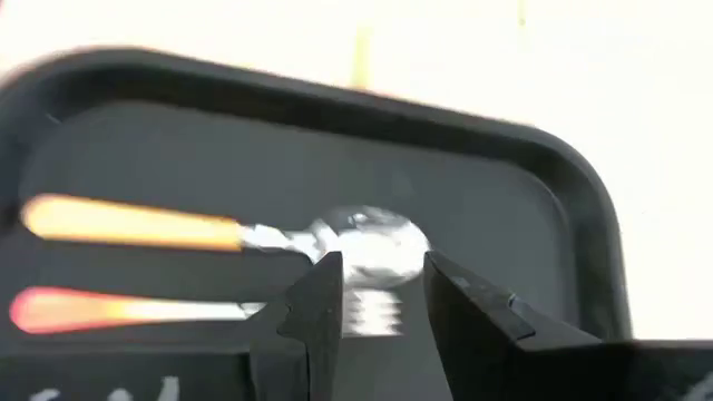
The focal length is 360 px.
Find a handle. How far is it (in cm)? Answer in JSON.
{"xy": [62, 217], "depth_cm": 17.2}
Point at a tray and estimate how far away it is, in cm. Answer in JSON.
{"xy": [137, 127], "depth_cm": 19.3}
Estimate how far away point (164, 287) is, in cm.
17.9
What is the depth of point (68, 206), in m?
0.174
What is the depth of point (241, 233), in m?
0.193
